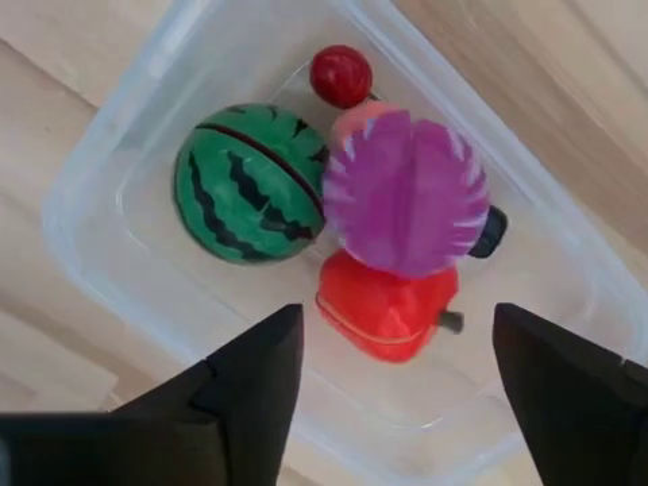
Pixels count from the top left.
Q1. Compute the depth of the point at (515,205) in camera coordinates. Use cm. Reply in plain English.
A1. 20.3 cm or so.

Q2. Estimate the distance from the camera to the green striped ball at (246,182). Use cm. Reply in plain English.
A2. It's about 14.7 cm away.

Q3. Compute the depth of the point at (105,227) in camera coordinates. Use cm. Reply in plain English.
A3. The point at (105,227) sits about 23.0 cm away.

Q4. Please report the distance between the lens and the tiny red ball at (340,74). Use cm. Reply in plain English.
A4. It's about 17.4 cm away.

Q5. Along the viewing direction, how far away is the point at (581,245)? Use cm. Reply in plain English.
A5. Its depth is about 20.7 cm.

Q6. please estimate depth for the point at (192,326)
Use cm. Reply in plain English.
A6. 25.0 cm from the camera.

